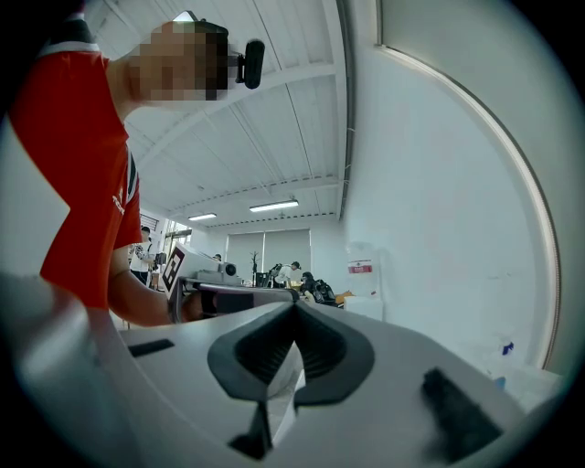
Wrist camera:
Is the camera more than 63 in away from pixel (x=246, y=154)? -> Yes
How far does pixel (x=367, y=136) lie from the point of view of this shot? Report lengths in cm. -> Roughly 108 cm
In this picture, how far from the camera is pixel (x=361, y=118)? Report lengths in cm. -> Roughly 110 cm
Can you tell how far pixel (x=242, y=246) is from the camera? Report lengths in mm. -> Roughly 4951 mm
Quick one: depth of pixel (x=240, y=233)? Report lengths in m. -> Roughly 5.03 m
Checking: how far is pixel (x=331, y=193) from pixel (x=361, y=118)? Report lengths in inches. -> Roughly 88 in
